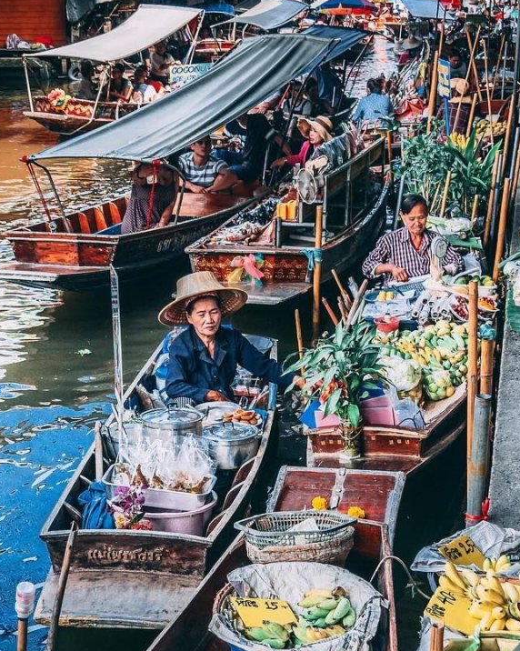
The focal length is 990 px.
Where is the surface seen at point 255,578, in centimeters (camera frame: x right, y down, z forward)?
(-2, 117, 451)

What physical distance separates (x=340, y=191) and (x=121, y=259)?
3.24 metres

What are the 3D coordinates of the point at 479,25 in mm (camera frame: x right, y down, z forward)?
(5062, -6903, 23978)

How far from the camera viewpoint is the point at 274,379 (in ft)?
22.8

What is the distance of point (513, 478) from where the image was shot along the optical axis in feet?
16.6

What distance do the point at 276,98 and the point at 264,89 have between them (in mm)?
4441

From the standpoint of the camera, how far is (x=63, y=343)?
10225mm

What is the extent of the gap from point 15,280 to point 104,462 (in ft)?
14.0

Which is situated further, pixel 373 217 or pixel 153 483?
pixel 373 217

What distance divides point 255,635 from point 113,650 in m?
1.64

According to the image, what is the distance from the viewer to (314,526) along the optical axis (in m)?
4.78

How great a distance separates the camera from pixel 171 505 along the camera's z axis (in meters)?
5.56

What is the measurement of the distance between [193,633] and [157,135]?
6.22 metres

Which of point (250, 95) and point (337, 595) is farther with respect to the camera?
point (250, 95)

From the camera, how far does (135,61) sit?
2476 cm

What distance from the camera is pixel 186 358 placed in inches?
265

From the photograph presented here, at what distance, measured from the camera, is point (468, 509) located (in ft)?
15.4

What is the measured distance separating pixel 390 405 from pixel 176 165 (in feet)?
20.9

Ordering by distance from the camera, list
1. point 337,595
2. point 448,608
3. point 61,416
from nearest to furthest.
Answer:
point 448,608
point 337,595
point 61,416

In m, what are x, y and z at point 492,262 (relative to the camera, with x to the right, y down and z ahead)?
(2.42, -0.65, 10.61)

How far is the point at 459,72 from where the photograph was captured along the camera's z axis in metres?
19.9

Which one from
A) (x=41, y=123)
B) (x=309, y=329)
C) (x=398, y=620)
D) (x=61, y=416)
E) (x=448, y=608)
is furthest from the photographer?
(x=41, y=123)
